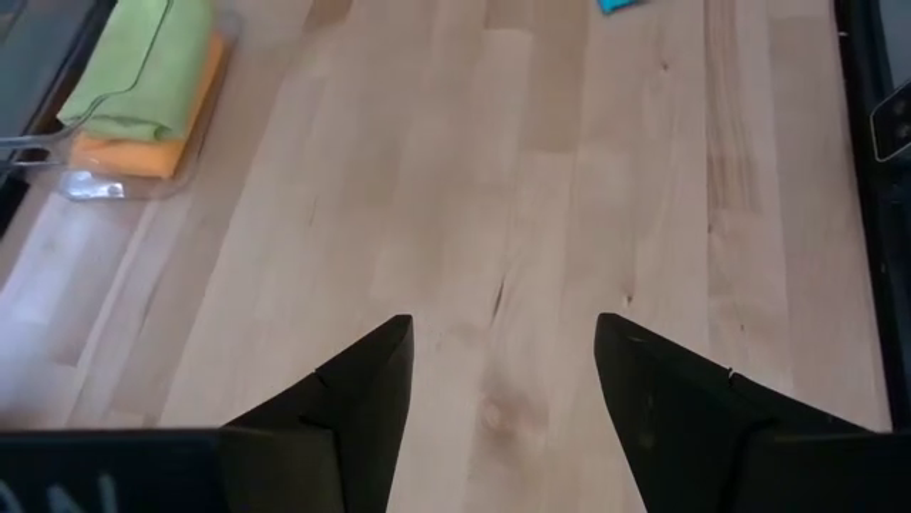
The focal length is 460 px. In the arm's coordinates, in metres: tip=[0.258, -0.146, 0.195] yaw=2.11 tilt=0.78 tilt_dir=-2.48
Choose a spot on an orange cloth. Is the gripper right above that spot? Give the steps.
Orange cloth: at (106, 156)
Where the gripper would land: (518, 423)
Error right in the image: about -0.348 m
Error up in the image: about 0.225 m
Image right, in the arm's axes = (cos(yaw), sin(yaw)) = (cos(2.11), sin(2.11)) = (-0.513, 0.858)
Image up, in the arm's axes = (-sin(yaw), cos(yaw)) = (-0.858, -0.513)
Move = error right * image right + error up * image up = -0.348 * (-0.513, 0.858) + 0.225 * (-0.858, -0.513) = (-0.015, -0.414) m
Target = tip + move = (0.258, -0.146) + (-0.015, -0.414) = (0.243, -0.560) m
Distance to move = sqrt((-0.015)^2 + (-0.414)^2) = 0.414 m
Lined up (within 0.02 m)? 0.414 >= 0.02, so no
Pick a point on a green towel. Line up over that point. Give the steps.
Green towel: at (144, 114)
Where the gripper would land: (518, 423)
Error right in the image: about -0.299 m
Error up in the image: about 0.246 m
Image right, in the arm's axes = (cos(yaw), sin(yaw)) = (cos(2.11), sin(2.11)) = (-0.513, 0.858)
Image up, in the arm's axes = (-sin(yaw), cos(yaw)) = (-0.858, -0.513)
Move = error right * image right + error up * image up = -0.299 * (-0.513, 0.858) + 0.246 * (-0.858, -0.513) = (-0.058, -0.383) m
Target = tip + move = (0.258, -0.146) + (-0.058, -0.383) = (0.200, -0.529) m
Distance to move = sqrt((-0.058)^2 + (-0.383)^2) = 0.387 m
Lined up already (within 0.02 m)? 0.387 >= 0.02, so no
